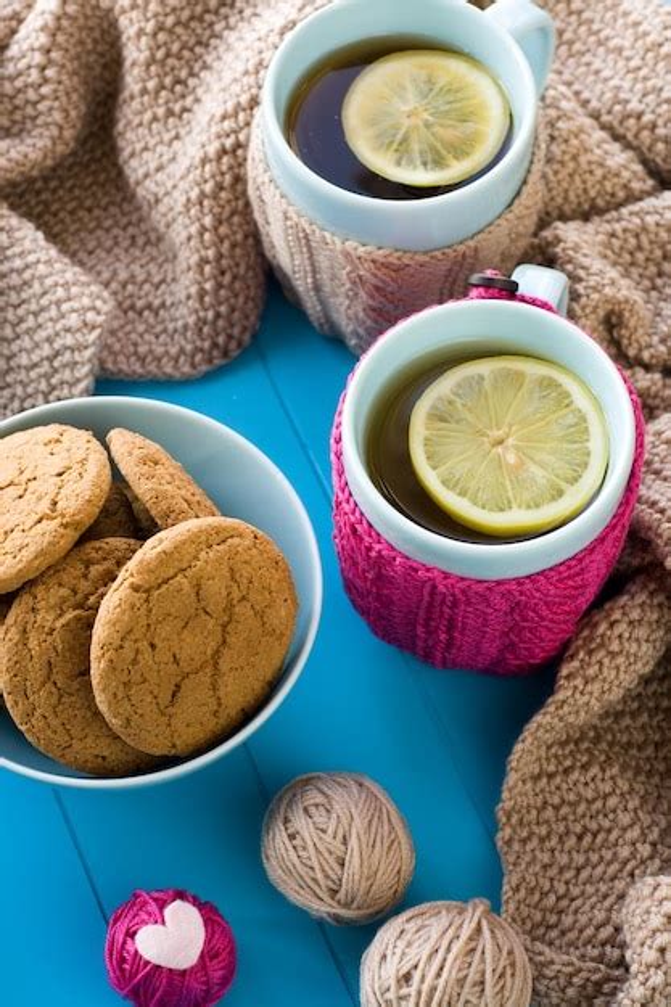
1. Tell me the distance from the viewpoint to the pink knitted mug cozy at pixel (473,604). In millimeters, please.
Roughly 671mm from the viewpoint.
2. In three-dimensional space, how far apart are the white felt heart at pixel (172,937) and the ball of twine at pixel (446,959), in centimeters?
They're about 8.3cm apart.
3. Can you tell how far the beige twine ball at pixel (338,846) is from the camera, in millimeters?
Approximately 690mm.
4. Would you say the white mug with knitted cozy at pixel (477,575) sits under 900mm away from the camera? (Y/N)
Y
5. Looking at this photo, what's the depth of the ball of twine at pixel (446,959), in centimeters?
It's about 67.3cm away.
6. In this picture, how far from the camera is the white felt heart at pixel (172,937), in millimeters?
About 682mm from the camera.
